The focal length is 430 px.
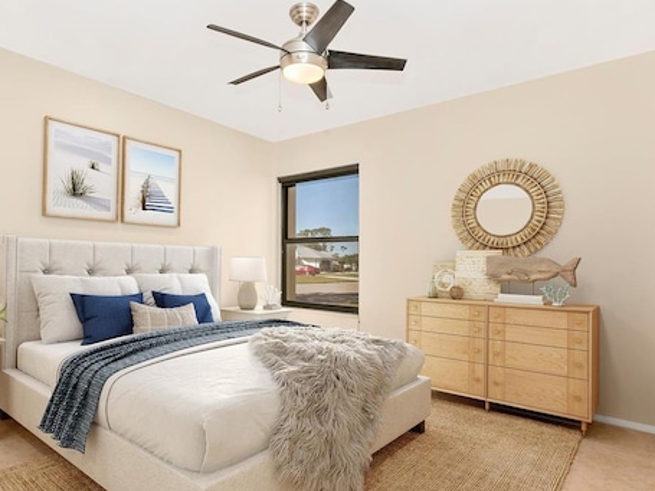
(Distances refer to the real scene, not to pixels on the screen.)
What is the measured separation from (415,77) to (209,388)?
289 cm

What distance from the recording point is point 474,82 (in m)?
3.69

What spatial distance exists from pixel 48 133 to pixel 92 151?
0.35 metres

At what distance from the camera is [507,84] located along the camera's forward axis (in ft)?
12.2

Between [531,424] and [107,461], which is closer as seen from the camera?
[107,461]

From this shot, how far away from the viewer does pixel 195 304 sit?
10.6ft

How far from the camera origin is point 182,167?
13.5ft

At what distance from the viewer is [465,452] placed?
8.49ft

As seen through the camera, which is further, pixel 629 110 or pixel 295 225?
pixel 295 225

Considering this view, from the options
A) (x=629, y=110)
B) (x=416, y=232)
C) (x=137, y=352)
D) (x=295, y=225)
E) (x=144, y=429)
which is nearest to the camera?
(x=144, y=429)

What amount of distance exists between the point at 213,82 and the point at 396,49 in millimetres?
1481

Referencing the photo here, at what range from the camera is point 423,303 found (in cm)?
361

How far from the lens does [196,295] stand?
3296 millimetres

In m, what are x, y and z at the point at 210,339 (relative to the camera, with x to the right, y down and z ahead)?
(-0.70, 0.56, 2.50)

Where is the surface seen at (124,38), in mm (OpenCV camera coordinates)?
(-1355, -1376, 2794)

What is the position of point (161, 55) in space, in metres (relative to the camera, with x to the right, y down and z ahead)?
(-1.20, -1.36, 3.04)

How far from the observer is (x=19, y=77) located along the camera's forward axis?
9.73 feet

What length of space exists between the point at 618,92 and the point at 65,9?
3.70 m

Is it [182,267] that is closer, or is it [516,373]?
[516,373]

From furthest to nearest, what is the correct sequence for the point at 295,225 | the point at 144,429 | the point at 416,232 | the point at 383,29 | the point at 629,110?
the point at 295,225
the point at 416,232
the point at 629,110
the point at 383,29
the point at 144,429

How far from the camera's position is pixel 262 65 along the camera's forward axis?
3.26 m

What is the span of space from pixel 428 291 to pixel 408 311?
29cm

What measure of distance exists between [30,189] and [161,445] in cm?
247
